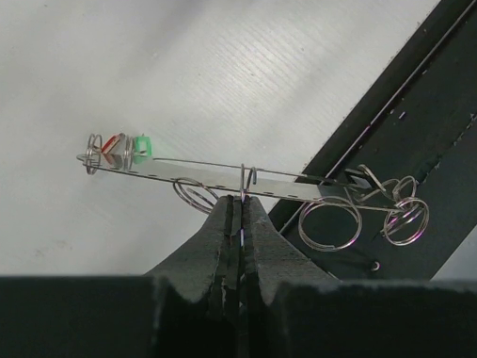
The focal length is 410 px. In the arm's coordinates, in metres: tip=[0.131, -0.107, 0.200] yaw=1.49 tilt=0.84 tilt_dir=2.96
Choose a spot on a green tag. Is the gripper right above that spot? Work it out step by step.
Green tag: at (143, 147)
Spot straight below the gripper: (221, 166)
Gap right in the image ~ -0.061 m
Gap up in the image ~ 0.015 m
Image right, in the arm's axes = (cos(yaw), sin(yaw)) = (cos(1.49), sin(1.49)) = (0.081, 0.997)
Image up, in the arm's axes = (-sin(yaw), cos(yaw)) = (-0.997, 0.081)
Move = gap right * image right + gap up * image up = -0.061 * (0.081, 0.997) + 0.015 * (-0.997, 0.081) = (-0.020, -0.060) m
Target = tip + move = (0.131, -0.107) + (-0.020, -0.060) = (0.111, -0.167) m
Distance to move = sqrt((-0.020)**2 + (-0.060)**2) = 0.063 m
Lined up (within 0.02 m)? 0.063 >= 0.02, so no
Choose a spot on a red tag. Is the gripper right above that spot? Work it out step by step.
Red tag: at (113, 140)
Spot straight below the gripper: (221, 166)
Gap right in the image ~ -0.084 m
Gap up in the image ~ 0.020 m
Image right, in the arm's axes = (cos(yaw), sin(yaw)) = (cos(1.49), sin(1.49)) = (0.081, 0.997)
Image up, in the arm's axes = (-sin(yaw), cos(yaw)) = (-0.997, 0.081)
Move = gap right * image right + gap up * image up = -0.084 * (0.081, 0.997) + 0.020 * (-0.997, 0.081) = (-0.027, -0.082) m
Target = tip + move = (0.131, -0.107) + (-0.027, -0.082) = (0.104, -0.189) m
Distance to move = sqrt((-0.027)**2 + (-0.082)**2) = 0.086 m
Lined up (within 0.02 m)? 0.086 >= 0.02, so no
